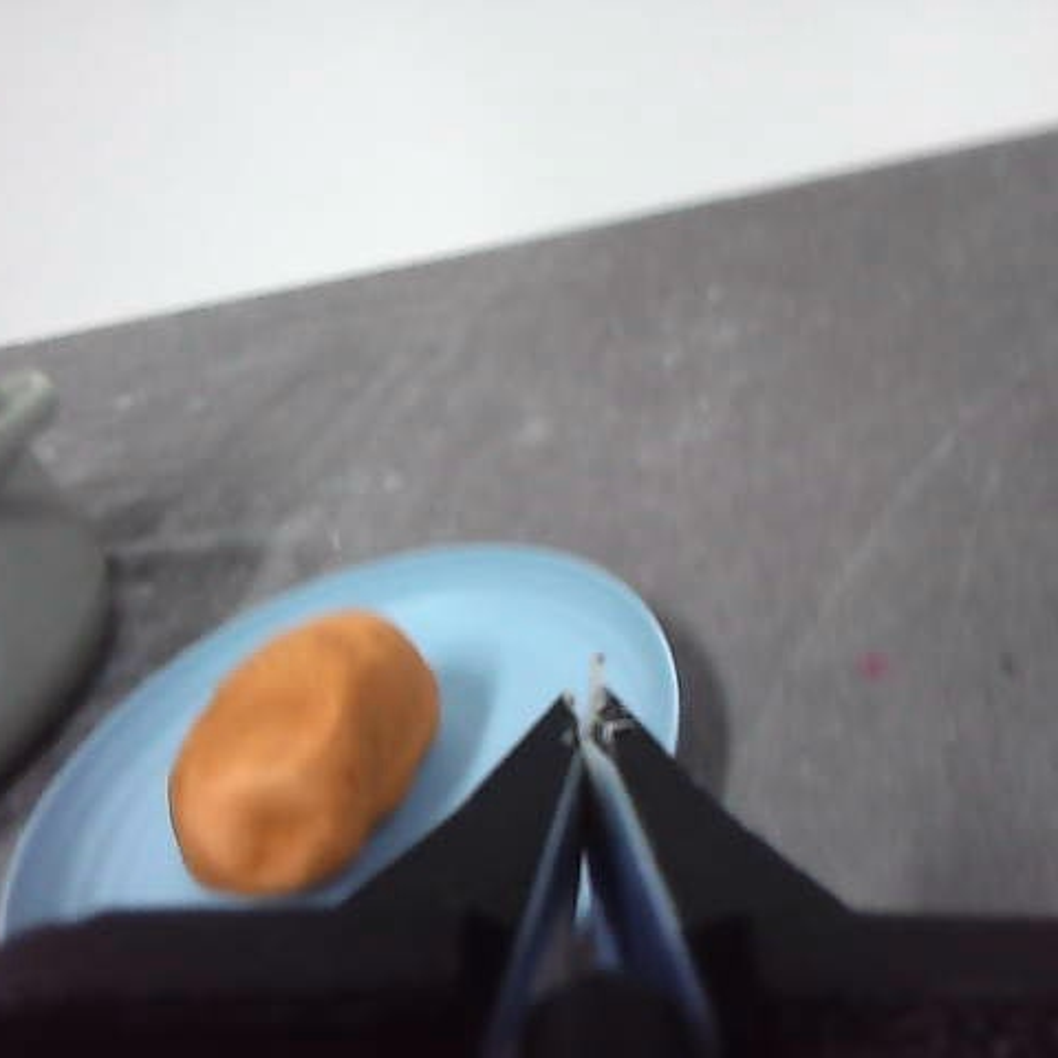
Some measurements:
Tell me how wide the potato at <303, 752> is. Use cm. That'd be about 5.9 centimeters.
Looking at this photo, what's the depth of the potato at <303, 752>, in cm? It's about 25.3 centimeters away.
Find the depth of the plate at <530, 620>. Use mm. That's 350 millimeters.
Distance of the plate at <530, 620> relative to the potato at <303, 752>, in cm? 11.3 centimeters
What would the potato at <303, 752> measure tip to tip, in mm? It comes to about 84 millimeters.
